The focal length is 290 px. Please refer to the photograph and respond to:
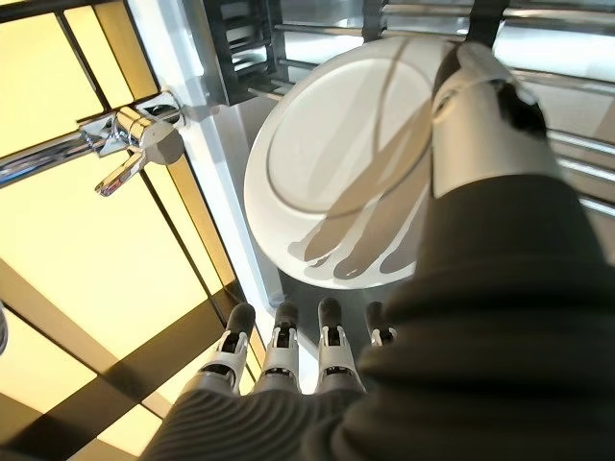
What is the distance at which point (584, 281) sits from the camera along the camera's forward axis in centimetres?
4.6

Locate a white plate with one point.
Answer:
(327,163)

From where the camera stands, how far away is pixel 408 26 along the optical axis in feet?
0.74

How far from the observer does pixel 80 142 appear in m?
0.31
